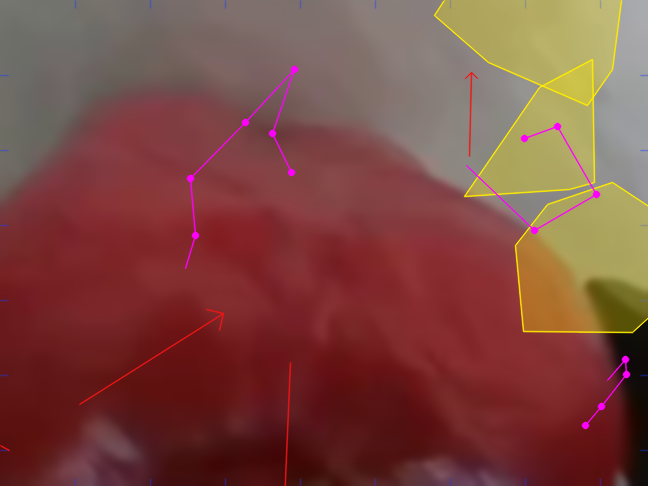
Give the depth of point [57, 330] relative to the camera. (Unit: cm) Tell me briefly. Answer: It's roughly 7.1 cm from the lens.
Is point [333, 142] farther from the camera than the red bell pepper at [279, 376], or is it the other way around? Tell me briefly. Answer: My answer is point [333, 142].
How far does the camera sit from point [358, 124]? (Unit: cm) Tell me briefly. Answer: It's roughly 13.2 cm from the lens.
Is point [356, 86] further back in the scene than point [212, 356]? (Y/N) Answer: Y
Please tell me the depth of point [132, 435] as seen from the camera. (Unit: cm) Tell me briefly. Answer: It's 7.0 cm away.
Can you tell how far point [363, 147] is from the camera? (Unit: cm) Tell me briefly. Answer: About 11.3 cm.
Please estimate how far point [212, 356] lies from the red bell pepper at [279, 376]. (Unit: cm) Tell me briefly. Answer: Looks like 0.6 cm.
